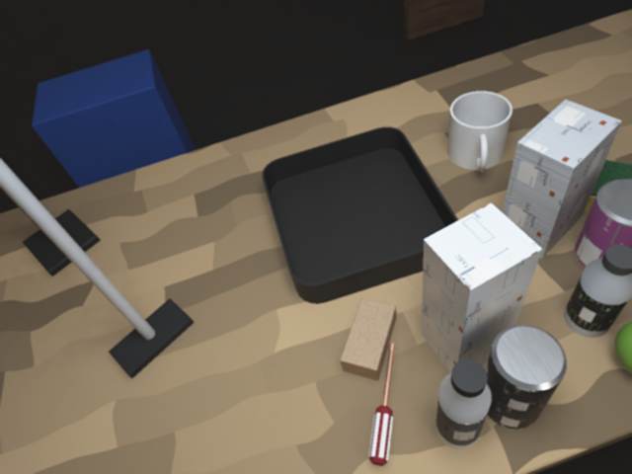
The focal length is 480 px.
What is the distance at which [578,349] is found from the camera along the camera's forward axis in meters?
0.570

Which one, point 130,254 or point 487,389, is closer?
point 487,389

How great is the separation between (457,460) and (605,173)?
443mm

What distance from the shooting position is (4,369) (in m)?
0.678

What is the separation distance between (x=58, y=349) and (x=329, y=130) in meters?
0.564

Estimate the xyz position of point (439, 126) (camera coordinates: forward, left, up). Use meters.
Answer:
(0.847, -0.217, 0.193)

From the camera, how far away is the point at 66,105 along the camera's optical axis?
4.729 ft

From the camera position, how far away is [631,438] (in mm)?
1065

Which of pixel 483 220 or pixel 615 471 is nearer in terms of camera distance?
pixel 483 220

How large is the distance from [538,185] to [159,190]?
61.5 cm

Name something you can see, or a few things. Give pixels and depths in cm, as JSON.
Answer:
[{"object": "mug", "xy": [478, 138], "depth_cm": 72.2}, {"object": "screwdriver", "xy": [382, 422], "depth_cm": 53.4}, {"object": "bottle", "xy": [600, 292], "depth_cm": 51.0}, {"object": "tray", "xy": [354, 212], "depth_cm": 75.2}]

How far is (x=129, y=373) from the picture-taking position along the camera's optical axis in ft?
2.059

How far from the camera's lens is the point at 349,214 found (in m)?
0.751

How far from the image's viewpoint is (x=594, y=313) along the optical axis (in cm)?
53.7

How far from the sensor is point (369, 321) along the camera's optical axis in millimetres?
598

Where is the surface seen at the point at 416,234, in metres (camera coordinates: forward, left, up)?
(0.707, -0.147, 0.004)

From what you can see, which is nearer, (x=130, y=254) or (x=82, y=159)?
(x=130, y=254)

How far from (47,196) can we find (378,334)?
175.7 centimetres
